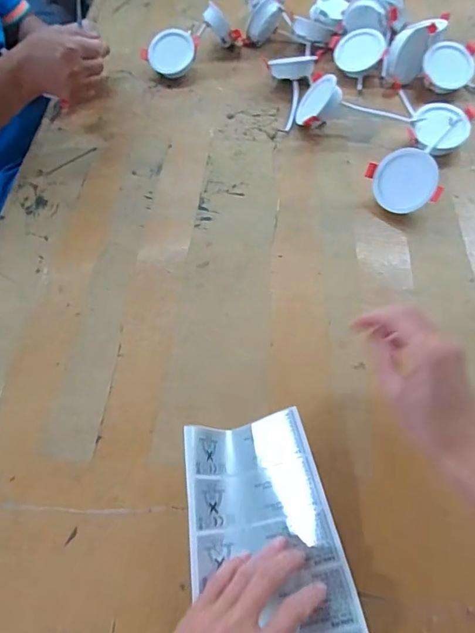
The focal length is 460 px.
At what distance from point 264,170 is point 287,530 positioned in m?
0.444

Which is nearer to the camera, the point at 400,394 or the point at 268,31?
the point at 400,394

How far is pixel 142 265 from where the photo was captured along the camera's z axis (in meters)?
0.540

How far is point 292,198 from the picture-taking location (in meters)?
0.585

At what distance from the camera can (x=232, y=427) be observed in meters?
0.434

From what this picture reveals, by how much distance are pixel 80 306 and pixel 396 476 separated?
36.8 cm

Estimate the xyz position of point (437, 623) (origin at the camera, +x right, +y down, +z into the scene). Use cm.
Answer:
(15.1, 23.3, 34.6)

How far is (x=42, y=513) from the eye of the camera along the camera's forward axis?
0.403m

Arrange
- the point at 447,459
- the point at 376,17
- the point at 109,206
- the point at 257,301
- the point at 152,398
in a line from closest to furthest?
1. the point at 447,459
2. the point at 152,398
3. the point at 257,301
4. the point at 109,206
5. the point at 376,17

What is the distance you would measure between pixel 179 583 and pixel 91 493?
11.0cm

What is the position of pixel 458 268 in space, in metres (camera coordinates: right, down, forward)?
(0.250, -0.054, 0.517)

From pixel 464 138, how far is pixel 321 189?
0.197 meters

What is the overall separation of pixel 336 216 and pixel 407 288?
125mm

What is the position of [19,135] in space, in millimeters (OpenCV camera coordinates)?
(-381, -316, 795)

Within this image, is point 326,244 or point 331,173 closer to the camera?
point 326,244

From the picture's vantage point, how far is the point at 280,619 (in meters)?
0.304

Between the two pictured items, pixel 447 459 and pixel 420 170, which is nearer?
pixel 447 459

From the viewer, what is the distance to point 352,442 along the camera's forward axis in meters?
0.419

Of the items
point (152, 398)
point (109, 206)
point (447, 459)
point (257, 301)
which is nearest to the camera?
point (447, 459)

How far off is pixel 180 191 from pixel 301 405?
12.95 inches

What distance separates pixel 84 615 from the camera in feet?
1.193

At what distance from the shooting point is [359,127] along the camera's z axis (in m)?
0.642

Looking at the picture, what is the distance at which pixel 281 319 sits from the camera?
19.48 inches
